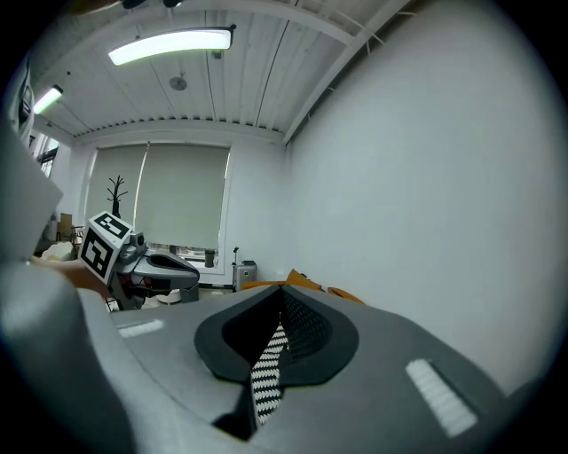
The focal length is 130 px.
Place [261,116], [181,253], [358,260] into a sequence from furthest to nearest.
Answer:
[181,253]
[261,116]
[358,260]

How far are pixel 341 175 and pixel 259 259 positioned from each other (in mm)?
1897

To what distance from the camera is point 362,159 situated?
2.770 feet

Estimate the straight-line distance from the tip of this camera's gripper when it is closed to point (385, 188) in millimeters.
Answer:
874

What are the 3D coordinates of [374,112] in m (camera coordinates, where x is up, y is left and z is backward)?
(0.797, -0.656, -0.683)

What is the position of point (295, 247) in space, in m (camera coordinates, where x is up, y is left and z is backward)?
(-0.340, -0.161, -1.822)

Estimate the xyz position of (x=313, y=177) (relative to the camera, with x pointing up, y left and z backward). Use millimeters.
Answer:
(530, -354, -1500)

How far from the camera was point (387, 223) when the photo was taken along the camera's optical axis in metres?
0.657

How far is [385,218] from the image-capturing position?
26.31 inches

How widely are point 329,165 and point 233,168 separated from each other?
171.3 centimetres

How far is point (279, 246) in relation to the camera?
7.979ft

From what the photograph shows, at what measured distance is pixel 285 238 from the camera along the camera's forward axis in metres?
2.200

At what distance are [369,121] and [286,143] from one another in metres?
1.922

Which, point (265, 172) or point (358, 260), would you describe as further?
point (265, 172)

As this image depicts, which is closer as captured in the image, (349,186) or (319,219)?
(349,186)

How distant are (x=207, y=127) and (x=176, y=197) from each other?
1.399 meters

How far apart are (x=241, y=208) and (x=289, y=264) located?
1.233 meters

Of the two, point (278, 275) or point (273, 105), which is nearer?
point (273, 105)

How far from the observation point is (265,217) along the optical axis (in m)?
2.371

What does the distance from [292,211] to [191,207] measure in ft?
5.940

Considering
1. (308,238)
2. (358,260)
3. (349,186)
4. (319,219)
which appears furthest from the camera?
(308,238)

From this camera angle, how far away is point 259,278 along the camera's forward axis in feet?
7.654

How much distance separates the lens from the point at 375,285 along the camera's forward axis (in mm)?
672

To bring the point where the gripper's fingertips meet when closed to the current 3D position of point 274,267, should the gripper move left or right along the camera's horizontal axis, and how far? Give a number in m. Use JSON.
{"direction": "left", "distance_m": 0.153}

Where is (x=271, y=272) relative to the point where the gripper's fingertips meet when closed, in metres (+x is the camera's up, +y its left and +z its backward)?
(-0.863, 0.219, -2.282)

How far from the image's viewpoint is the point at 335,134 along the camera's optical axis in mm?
1129

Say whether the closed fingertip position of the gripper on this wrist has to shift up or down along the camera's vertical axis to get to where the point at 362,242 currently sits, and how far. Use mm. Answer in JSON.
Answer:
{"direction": "down", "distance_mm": 77}
